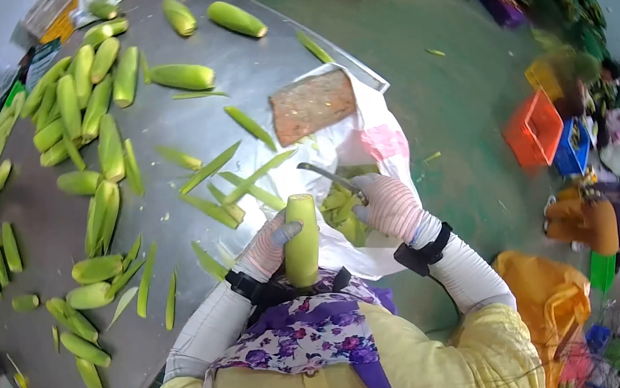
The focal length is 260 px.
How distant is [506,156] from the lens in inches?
58.86

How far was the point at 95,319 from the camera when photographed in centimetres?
49.2

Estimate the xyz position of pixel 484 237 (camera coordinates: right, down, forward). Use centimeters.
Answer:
(117.2, 27.7, 144.5)

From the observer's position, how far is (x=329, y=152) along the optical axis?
62.1 centimetres

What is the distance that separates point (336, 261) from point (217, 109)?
1.640 ft

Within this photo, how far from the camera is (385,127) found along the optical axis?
1.943ft

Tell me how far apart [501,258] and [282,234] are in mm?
1617

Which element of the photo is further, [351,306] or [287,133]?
[287,133]

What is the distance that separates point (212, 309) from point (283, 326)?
0.469 ft

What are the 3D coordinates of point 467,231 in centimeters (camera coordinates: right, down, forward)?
(103.6, 23.3, 147.4)

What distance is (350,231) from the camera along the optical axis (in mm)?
893

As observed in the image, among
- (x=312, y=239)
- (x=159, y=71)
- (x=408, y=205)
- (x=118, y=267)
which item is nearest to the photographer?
(x=408, y=205)

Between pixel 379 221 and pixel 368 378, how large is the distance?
0.249 m

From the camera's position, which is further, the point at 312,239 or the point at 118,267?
the point at 118,267

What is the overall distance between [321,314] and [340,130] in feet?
1.473

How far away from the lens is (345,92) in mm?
584

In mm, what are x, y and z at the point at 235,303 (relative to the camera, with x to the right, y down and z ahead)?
(-120, 177, 386)

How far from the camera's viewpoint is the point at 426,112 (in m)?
1.535

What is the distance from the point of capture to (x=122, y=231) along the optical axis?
0.555 metres

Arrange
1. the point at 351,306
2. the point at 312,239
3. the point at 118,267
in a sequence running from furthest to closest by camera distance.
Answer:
the point at 118,267 → the point at 312,239 → the point at 351,306

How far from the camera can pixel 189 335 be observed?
336mm

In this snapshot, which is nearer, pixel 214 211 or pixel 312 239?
pixel 312 239

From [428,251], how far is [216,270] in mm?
465
